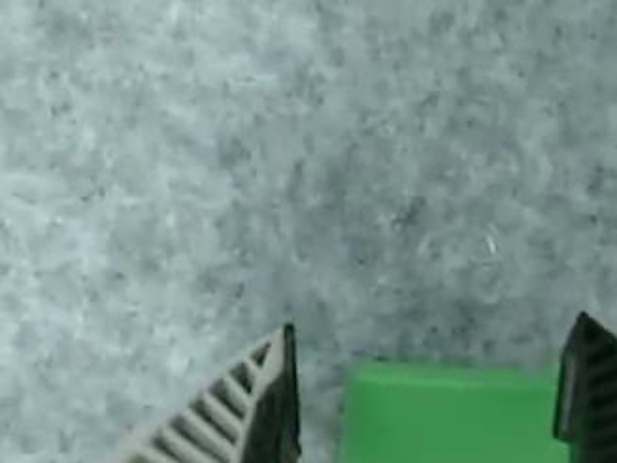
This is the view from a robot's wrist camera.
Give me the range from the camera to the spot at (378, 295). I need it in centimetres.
13.6 centimetres
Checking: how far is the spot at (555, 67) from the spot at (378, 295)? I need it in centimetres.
4.6 centimetres
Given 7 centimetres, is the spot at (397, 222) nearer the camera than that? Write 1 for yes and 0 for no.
0
